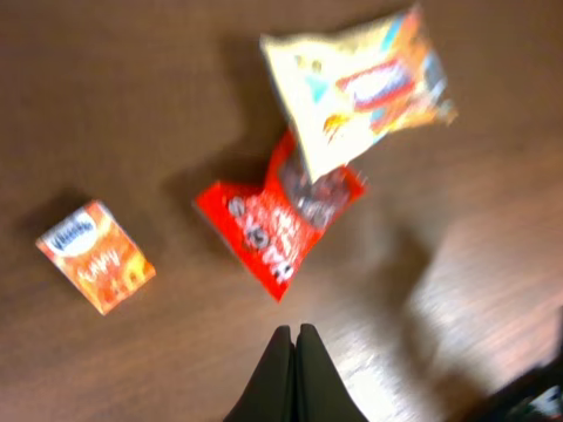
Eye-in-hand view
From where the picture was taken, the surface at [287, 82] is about 36 centimeters away.
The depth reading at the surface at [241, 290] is 38 centimeters.
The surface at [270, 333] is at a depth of 39 centimeters.
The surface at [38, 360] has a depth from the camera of 32 centimeters.
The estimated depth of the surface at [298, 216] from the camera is 36 centimeters.
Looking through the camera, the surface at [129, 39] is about 35 centimeters away.
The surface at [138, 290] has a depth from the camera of 35 centimeters.
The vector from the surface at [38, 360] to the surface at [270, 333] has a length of 20 centimeters.
